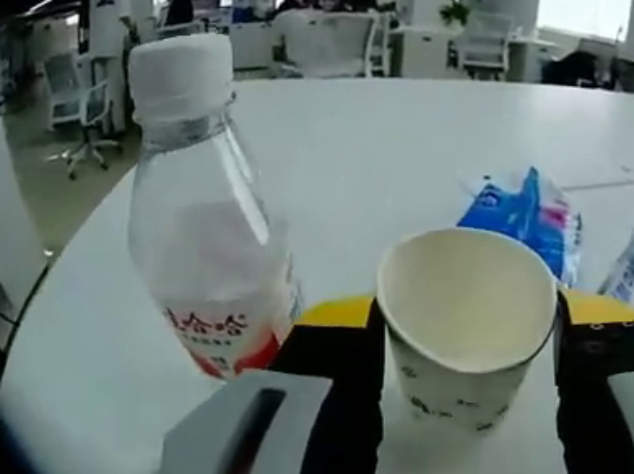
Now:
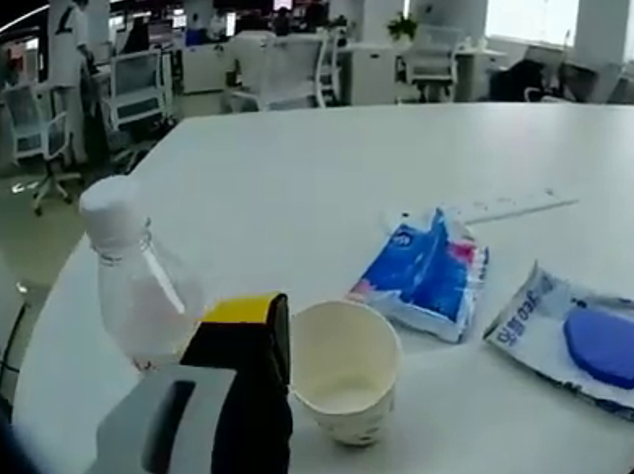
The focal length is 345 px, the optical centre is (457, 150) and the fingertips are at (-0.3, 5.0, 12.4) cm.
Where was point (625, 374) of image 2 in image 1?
out of view
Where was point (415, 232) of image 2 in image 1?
[502, 194]
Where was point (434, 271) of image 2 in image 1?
[532, 232]
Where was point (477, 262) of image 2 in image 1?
[570, 227]
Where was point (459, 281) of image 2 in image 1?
[556, 244]
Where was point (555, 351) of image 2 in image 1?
out of view
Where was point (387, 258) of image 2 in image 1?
[475, 217]
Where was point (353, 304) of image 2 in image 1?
[476, 234]
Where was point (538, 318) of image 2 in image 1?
out of view
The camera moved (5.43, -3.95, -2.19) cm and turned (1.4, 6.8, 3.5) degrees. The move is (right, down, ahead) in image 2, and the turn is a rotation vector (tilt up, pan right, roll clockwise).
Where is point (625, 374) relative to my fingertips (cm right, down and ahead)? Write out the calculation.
In image 1: out of view, so can't triangulate
Depth ≈ 19.8 cm
Right of the camera ≈ 12.7 cm
Down from the camera ≈ 17.0 cm
From the fingertips = (right, down, depth) - fingertips = (12.7, 17.0, 19.8) - (-0.3, 5.0, 12.4) = (13.0, 12.0, 7.4) cm
Would closing now pinch that exact spot? no
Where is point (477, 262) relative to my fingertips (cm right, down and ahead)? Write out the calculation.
In image 1: (570, 227)
Lens distortion: too large to triangulate
Depth ≈ 34.8 cm
Right of the camera ≈ 2.0 cm
Down from the camera ≈ 11.7 cm
From the fingertips = (right, down, depth) - fingertips = (2.0, 11.7, 34.8) - (-0.3, 5.0, 12.4) = (2.3, 6.7, 22.4) cm
Would closing now pinch that exact spot? no
